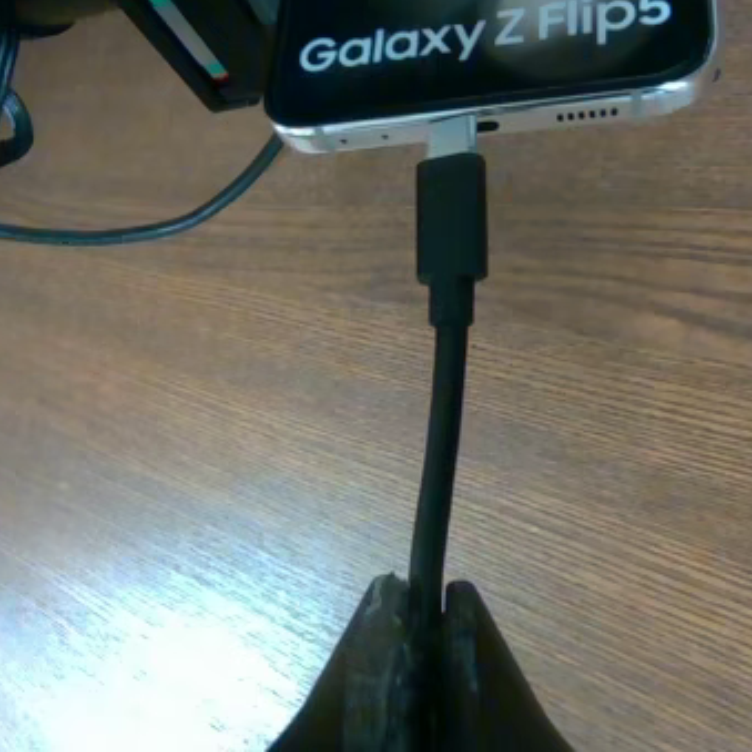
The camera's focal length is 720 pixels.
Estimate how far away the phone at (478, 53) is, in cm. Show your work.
Physical size: about 7.0 cm
Edge pixels: (276, 53), (715, 53)
Size in the image = 715 - 276 = 439 px
Distance from the camera = focal length * physical size / size in the image = 720 * 7.0 / 439 = 11.5 cm
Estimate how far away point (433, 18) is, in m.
0.115
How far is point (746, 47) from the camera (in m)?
0.225
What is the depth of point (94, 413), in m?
0.373
